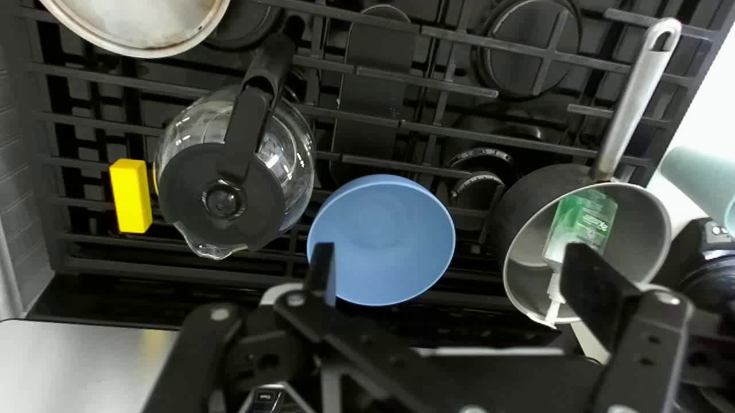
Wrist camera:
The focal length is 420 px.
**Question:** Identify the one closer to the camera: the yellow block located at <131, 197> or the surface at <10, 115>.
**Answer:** the yellow block located at <131, 197>

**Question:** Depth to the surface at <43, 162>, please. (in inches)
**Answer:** approximately 18.4 inches

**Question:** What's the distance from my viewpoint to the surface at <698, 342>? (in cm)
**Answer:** approximately 11.2 centimeters

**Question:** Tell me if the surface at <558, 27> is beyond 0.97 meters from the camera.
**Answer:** no

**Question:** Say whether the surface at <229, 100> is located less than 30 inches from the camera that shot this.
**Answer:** yes

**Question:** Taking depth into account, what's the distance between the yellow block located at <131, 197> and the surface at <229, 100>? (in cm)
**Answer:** approximately 18.7 centimeters

